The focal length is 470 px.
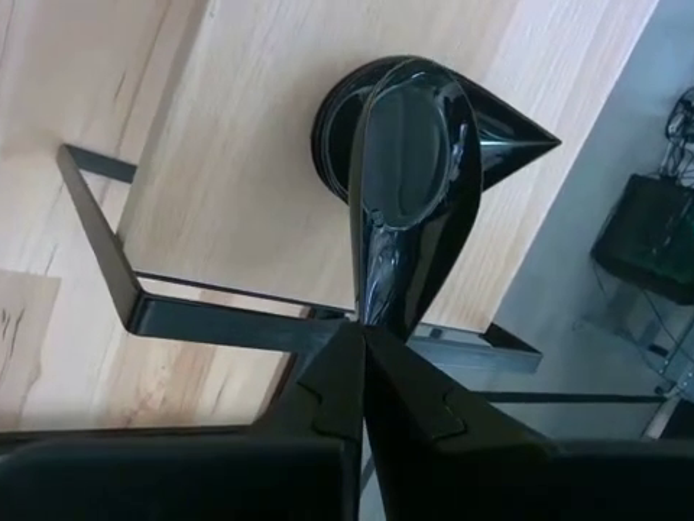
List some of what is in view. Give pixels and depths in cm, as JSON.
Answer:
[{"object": "black dish", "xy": [339, 122], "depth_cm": 14.6}, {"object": "teardrop plate", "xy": [411, 145], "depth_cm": 14.0}]

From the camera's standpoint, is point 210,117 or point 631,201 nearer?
point 210,117

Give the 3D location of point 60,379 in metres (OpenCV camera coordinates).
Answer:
(-0.184, 0.076, 0.289)

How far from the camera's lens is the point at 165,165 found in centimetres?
13.5

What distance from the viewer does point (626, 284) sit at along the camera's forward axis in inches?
107.18

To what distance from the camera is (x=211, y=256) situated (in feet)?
0.508

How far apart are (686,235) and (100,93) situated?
8.630 feet

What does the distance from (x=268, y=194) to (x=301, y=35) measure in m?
0.051

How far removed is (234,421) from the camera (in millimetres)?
391

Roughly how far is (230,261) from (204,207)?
0.85 inches

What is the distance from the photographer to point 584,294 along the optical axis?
2.621 meters

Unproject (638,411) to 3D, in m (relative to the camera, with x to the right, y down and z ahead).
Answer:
(2.328, 1.212, 3.903)

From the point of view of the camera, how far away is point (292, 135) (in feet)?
0.510

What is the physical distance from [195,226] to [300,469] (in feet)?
0.406

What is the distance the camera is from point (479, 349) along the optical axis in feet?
0.747

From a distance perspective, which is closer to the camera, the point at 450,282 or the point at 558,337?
the point at 450,282

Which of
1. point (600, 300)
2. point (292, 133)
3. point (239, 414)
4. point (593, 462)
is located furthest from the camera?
point (600, 300)

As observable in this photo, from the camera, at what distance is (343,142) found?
0.490ft
